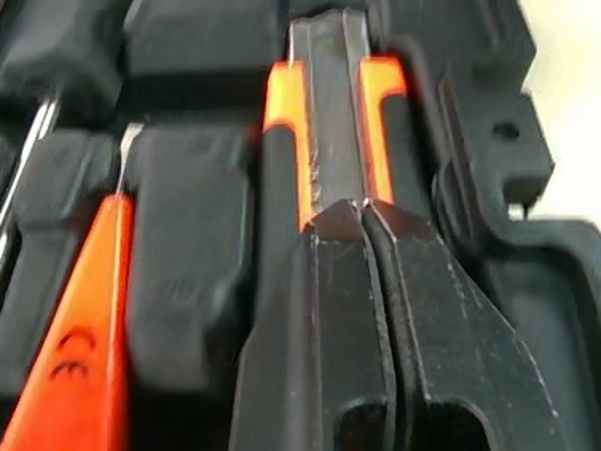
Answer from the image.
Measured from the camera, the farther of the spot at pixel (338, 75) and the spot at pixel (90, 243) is the spot at pixel (338, 75).
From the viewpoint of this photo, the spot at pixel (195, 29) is 134mm away.
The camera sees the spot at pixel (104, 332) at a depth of 92mm.
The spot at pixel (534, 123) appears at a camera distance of 106mm.
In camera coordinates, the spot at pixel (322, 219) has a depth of 94mm.
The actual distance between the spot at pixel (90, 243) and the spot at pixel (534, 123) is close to 77mm.
